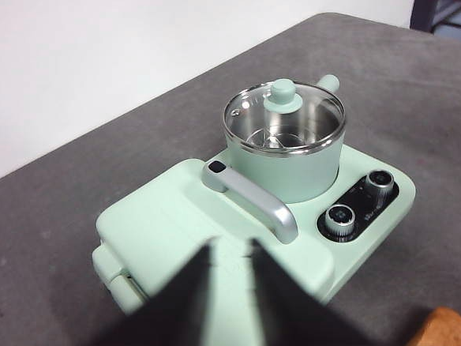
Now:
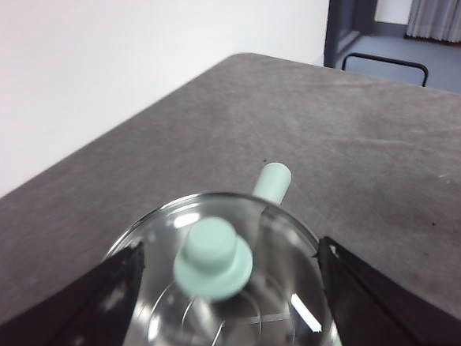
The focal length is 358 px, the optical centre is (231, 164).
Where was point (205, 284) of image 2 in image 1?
[278, 107]
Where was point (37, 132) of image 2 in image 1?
[176, 58]
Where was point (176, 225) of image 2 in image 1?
[265, 97]
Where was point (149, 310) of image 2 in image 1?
[248, 131]
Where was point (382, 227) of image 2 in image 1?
[406, 134]
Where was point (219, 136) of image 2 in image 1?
[298, 72]
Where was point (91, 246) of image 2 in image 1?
[207, 128]
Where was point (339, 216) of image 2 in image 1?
[377, 126]
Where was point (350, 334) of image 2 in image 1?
on the gripper
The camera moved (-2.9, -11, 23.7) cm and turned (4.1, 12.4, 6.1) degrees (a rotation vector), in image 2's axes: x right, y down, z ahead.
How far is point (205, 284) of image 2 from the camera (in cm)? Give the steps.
In image 1: (278, 107)
Lens distortion: small
Corrected for the turn = (278, 107) rotated by (-4.1, -12.4, -6.1) degrees = (195, 133)
Shift in y = 133 − 284 = -151 px
Pixels from centre = 133 − 164 = -31 px
Depth = (focal length × move down − pixels from centre × move ahead) ÷ shift = (358 × (-11) − (-31) × 23.7) ÷ (-151) = (-3938 − (-734.7)) ÷ (-151) = -3203.3 ÷ (-151) = 21.2 cm
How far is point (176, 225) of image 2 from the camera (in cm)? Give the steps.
In image 1: (265, 97)
Lens distortion: small
Corrected for the turn = (265, 97) rotated by (-4.1, -12.4, -6.1) degrees = (181, 124)
Shift in y = 124 − 225 = -101 px
Pixels from centre = 124 − 164 = -40 px
Depth = (focal length × move down − pixels from centre × move ahead) ÷ shift = (358 × (-11) − (-40) × 23.7) ÷ (-101) = (-3938 − (-948)) ÷ (-101) = -2990 ÷ (-101) = 29.6 cm
